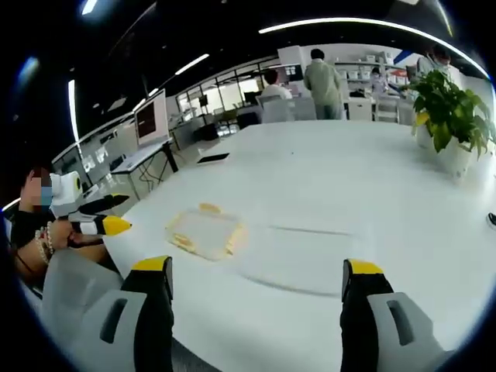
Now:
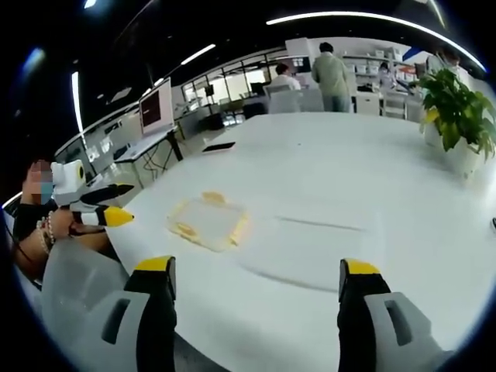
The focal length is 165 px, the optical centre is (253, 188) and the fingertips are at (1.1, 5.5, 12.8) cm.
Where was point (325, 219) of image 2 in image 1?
[319, 226]
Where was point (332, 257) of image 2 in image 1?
[328, 263]
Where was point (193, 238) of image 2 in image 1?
[190, 248]
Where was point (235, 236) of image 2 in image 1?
[231, 246]
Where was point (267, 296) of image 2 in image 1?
[265, 302]
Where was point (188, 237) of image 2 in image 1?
[185, 247]
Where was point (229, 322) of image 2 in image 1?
[227, 326]
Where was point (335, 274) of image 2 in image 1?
[332, 279]
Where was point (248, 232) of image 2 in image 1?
[243, 241]
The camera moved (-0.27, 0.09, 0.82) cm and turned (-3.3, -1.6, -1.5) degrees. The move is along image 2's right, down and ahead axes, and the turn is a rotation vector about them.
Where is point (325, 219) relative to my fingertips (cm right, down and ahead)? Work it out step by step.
Same point in image 1: (319, 226)
Lens distortion: small
Without the rotation = (319, 226) rotated by (3.3, 1.6, 1.5) degrees = (323, 218)
Shift in x = 323 − 325 = -2 px, too small to triangulate
Depth ≈ 25.7 cm
Right of the camera ≈ 12.3 cm
Down from the camera ≈ 5.3 cm
From the fingertips = (right, down, depth) − fingertips = (12.3, 5.3, 25.7) − (1.1, 5.5, 12.8) = (11.2, -0.2, 12.9) cm
Between the fingers? no
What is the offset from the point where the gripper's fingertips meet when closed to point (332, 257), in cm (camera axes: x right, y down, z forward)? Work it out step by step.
Same point in image 1: (328, 263)
Lens distortion: too large to triangulate
Depth ≈ 19.8 cm
Right of the camera ≈ 11.2 cm
Down from the camera ≈ 9.8 cm
From the fingertips = (right, down, depth) − fingertips = (11.2, 9.8, 19.8) − (1.1, 5.5, 12.8) = (10.1, 4.3, 7.0) cm
Between the fingers? no
